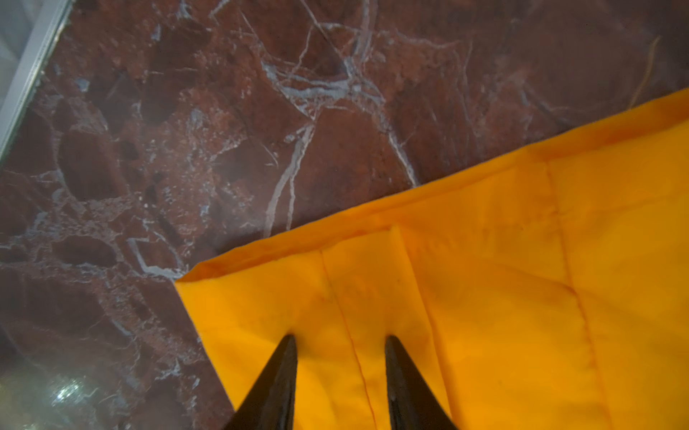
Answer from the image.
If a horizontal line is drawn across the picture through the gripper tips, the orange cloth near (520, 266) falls above it.
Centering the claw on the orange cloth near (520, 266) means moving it 6.6 cm to the right and 3.2 cm up.
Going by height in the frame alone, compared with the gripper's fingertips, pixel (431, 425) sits lower.
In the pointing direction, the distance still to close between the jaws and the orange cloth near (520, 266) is 0.9 cm.
